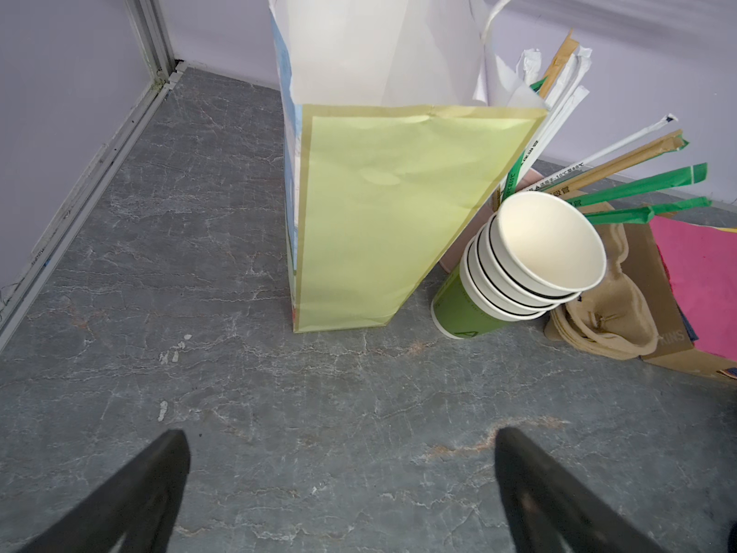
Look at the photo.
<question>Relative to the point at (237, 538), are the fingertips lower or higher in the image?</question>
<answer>higher</answer>
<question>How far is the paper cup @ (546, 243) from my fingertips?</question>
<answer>27.8 centimetres</answer>
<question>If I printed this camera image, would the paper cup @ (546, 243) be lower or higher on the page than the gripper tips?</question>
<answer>higher</answer>
